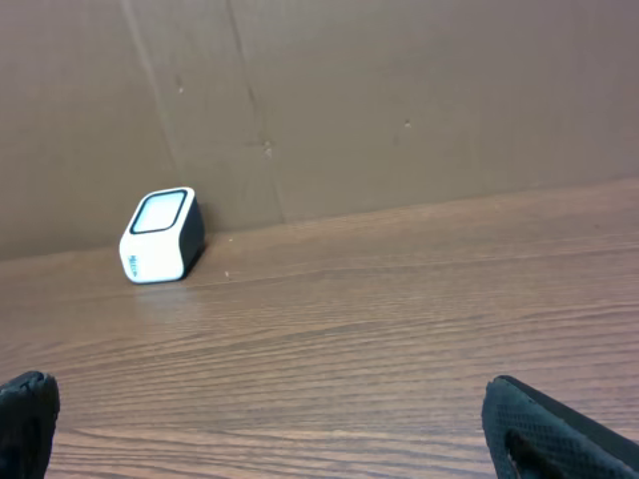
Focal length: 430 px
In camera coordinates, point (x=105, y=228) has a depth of 719 mm.
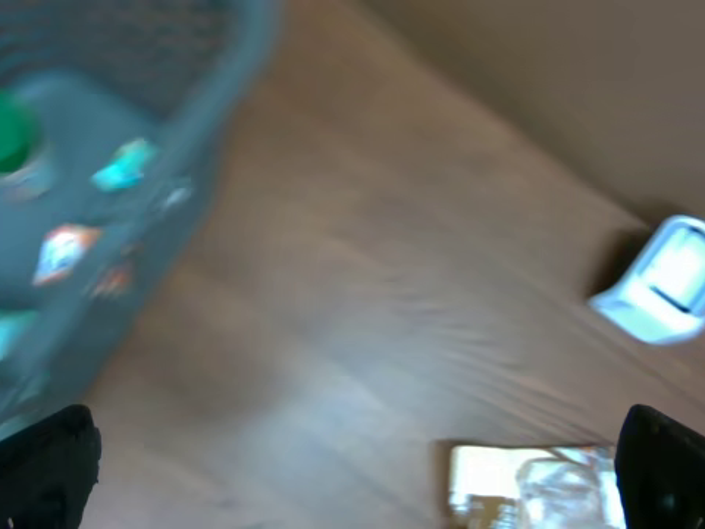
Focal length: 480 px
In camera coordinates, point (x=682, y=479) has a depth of 76 mm.
